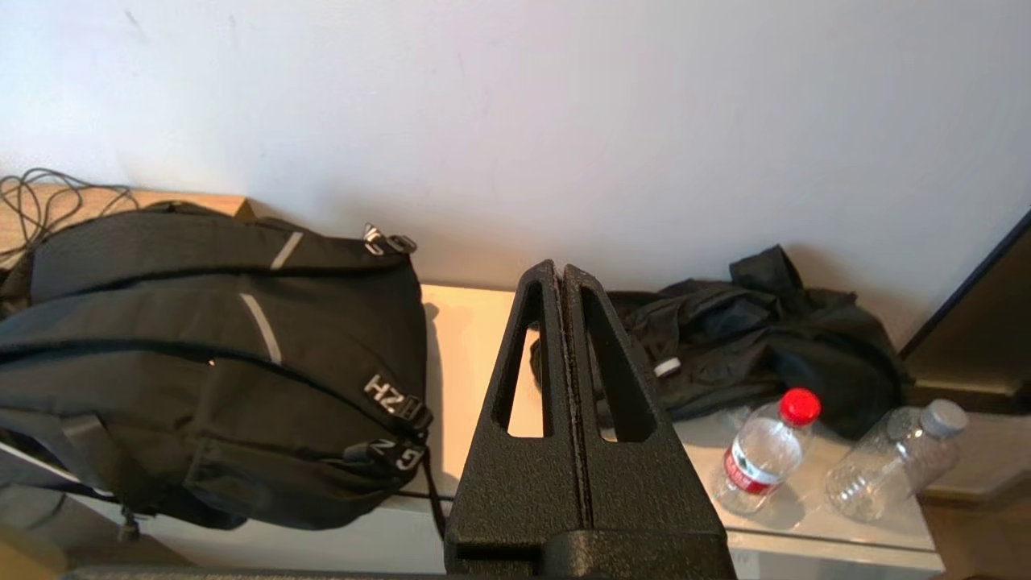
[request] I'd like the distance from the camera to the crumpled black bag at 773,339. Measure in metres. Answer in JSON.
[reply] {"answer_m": 0.616}
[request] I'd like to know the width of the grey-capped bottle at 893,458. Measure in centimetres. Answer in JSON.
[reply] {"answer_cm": 8.1}
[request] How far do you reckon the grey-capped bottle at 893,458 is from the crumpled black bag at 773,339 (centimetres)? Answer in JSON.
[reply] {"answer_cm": 16.7}
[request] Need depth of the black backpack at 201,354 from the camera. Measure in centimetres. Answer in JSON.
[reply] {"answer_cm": 46.6}
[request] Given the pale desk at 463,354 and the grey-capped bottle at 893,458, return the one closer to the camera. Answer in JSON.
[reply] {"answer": "grey-capped bottle"}
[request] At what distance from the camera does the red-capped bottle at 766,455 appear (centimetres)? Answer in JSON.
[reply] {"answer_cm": 52.5}
